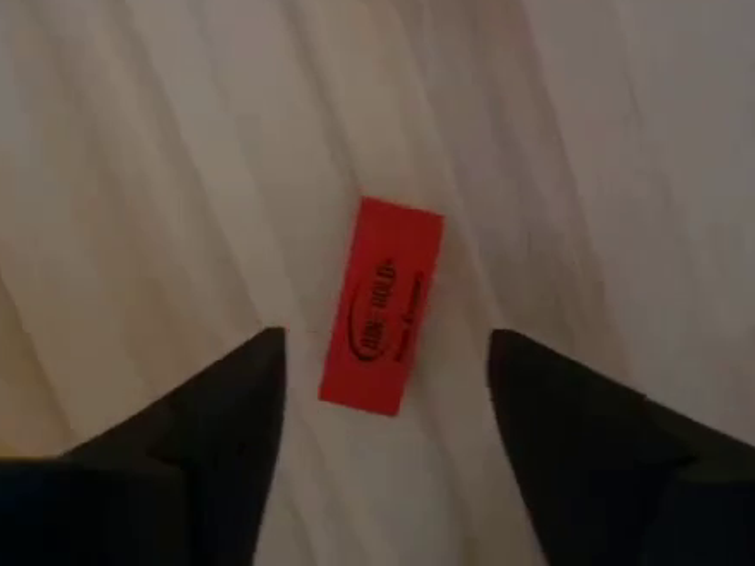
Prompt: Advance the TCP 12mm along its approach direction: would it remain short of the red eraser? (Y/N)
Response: Y

